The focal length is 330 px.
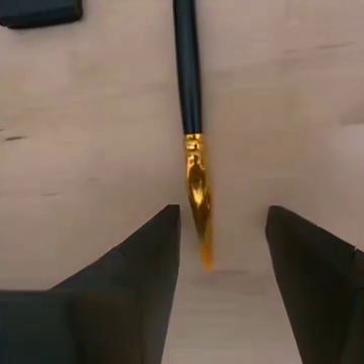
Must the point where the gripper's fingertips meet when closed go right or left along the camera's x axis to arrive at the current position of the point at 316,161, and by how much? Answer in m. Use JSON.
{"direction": "right", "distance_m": 0.025}

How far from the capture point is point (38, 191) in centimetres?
11.1

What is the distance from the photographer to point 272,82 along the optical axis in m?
0.10

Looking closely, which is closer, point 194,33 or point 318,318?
point 318,318

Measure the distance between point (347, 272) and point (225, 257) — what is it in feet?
0.16

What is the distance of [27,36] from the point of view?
0.10 meters

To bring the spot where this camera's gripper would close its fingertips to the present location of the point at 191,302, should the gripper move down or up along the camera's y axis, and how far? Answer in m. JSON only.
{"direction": "down", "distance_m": 0.022}

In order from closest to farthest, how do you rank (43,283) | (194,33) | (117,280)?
(117,280) → (194,33) → (43,283)

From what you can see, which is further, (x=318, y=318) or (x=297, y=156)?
(x=297, y=156)

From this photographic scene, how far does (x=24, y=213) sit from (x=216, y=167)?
67mm

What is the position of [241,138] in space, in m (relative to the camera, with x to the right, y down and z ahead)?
(0.018, -0.014, 0.101)

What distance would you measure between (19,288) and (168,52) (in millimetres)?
95

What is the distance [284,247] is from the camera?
91 mm

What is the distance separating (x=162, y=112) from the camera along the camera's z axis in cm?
10.3

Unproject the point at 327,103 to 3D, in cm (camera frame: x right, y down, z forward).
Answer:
(4.4, -2.4, 9.6)

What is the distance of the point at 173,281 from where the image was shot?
0.299 ft

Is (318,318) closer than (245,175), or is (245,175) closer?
(318,318)

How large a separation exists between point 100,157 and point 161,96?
0.090ft

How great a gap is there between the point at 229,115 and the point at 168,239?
0.04 m

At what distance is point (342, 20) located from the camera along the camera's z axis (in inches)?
3.63

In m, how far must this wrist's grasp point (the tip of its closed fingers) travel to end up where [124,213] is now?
0.04

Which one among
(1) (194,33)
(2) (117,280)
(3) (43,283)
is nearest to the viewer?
(2) (117,280)

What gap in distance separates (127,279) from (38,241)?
0.07m

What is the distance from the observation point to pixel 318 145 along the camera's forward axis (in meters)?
0.10

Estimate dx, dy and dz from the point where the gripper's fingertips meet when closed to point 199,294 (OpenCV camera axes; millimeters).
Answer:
(-10, 19, 1)

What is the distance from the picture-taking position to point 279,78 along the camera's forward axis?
0.10 metres

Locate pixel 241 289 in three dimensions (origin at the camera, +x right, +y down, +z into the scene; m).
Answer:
(0.020, 0.036, 0.107)
